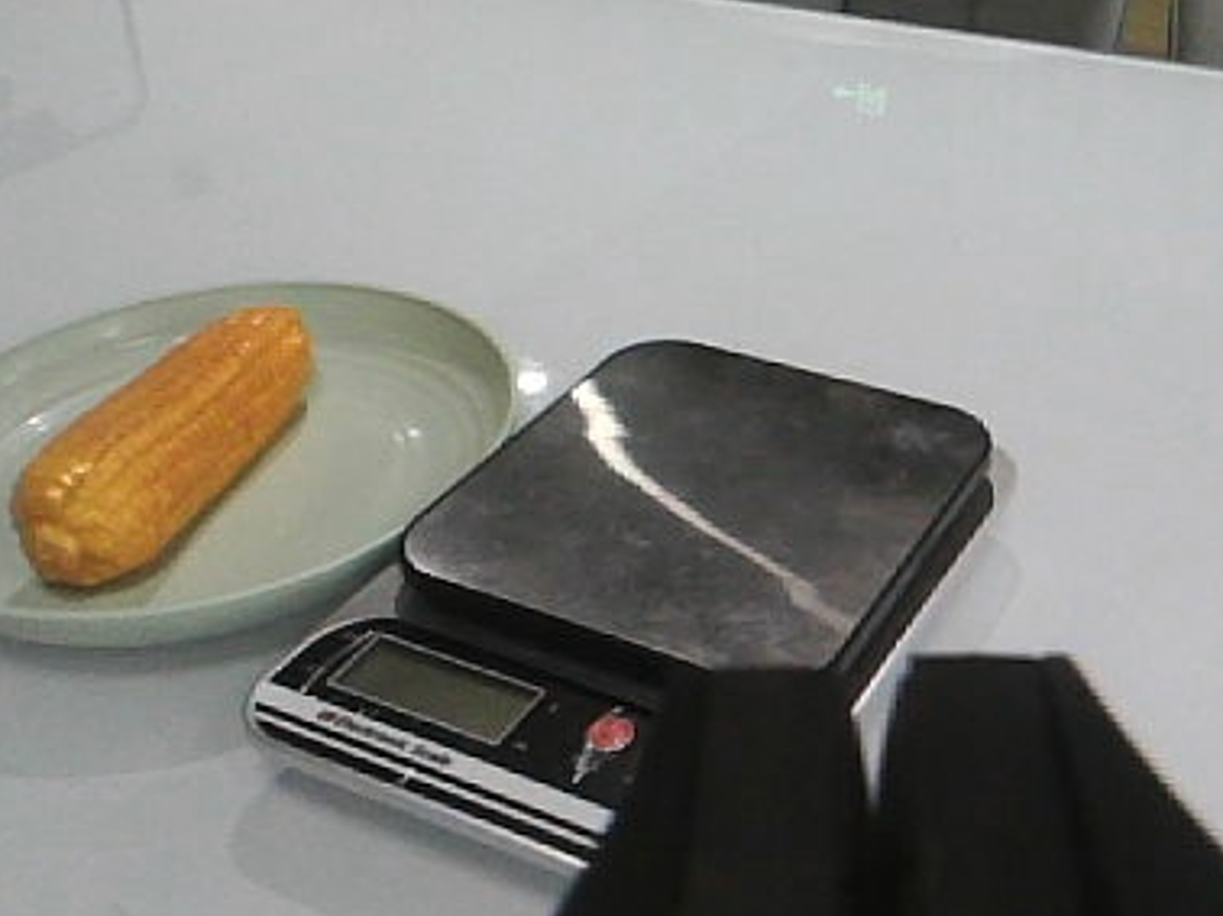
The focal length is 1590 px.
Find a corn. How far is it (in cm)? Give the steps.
Position in the image: (150, 458)
Endpoints: (117, 392), (218, 493)
Apparent span = sqrt((218 - 117)**2 + (493 - 392)**2) = 143 px
Physical span ~ 4.3 cm
Depth = focal length * physical span / apparent span = 1590 * 4.3 / 143 = 47.8 cm
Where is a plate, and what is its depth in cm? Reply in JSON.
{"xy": [409, 402], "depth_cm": 56.3}
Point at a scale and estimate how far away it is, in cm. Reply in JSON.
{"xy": [703, 513], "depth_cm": 45.6}
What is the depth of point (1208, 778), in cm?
42.2
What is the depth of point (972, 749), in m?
0.103
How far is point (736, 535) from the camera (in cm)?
44.7
